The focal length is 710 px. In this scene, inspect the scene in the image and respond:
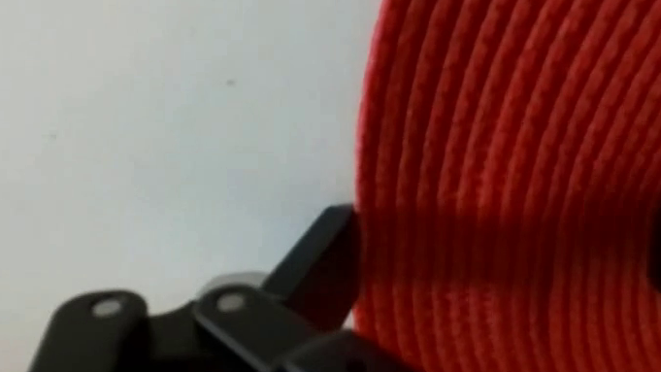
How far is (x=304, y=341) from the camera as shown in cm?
10.6

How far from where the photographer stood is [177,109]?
136mm

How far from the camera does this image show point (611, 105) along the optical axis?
136mm

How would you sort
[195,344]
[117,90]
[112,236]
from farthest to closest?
[112,236] → [117,90] → [195,344]

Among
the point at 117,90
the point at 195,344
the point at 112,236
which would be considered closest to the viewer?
the point at 195,344

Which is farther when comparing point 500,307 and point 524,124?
point 500,307

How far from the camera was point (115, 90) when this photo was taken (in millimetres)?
133

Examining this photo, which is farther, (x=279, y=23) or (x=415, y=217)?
(x=415, y=217)

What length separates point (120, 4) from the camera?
123mm

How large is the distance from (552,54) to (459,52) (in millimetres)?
18

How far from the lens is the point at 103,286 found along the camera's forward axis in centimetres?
16.3

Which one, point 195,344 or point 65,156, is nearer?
point 195,344

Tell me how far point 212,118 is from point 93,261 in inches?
1.79

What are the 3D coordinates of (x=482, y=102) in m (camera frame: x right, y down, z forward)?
(0.029, -0.016, 0.133)

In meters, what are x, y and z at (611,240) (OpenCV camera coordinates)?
(0.063, 0.012, 0.157)

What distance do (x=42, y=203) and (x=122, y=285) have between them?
2.7 cm

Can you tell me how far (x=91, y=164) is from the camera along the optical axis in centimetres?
14.3

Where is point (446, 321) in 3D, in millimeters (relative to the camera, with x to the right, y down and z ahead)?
(27, 31, 166)

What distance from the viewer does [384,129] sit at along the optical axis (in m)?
0.14

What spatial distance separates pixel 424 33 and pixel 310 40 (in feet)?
0.07

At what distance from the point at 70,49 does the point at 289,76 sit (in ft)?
0.13

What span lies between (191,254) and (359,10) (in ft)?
0.22

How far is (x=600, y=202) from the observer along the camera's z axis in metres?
0.15
